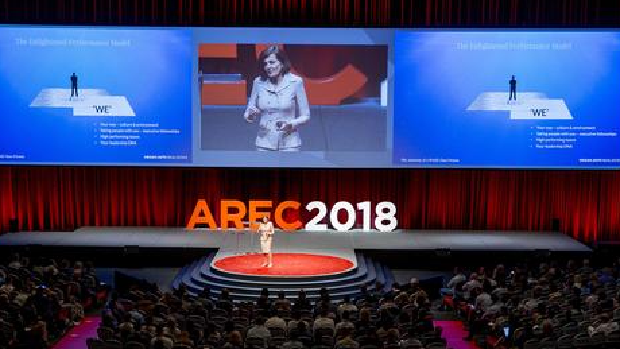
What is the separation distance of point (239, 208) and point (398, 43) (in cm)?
617

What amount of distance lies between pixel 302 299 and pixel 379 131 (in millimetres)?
8597

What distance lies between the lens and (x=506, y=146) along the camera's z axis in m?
23.2

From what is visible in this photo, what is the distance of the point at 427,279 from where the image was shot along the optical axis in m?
20.7

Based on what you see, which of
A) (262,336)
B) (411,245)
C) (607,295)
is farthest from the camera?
(411,245)

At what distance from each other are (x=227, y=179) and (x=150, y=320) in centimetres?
1113

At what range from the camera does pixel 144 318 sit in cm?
1481

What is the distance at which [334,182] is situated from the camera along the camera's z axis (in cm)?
2505

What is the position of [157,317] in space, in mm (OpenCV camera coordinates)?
(-2646, 2471, 14809)

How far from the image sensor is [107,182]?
24.9 meters

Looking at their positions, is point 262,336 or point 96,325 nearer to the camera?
point 262,336

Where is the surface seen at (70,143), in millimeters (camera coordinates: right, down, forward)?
(-6457, -836, 23155)

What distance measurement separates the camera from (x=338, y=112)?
2324cm

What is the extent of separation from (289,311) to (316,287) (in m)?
3.57

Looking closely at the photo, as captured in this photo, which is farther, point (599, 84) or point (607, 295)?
point (599, 84)

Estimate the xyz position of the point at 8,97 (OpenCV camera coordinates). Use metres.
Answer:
(-8.11, -2.07, 23.10)

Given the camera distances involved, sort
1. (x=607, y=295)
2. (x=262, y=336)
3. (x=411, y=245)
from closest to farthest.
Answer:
1. (x=262, y=336)
2. (x=607, y=295)
3. (x=411, y=245)

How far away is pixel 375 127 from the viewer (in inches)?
917

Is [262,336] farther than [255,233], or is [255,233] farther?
[255,233]

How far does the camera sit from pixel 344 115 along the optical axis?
76.2ft

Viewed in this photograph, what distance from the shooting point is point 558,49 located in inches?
905

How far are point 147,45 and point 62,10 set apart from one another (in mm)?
3242

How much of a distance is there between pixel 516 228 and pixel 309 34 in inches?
325
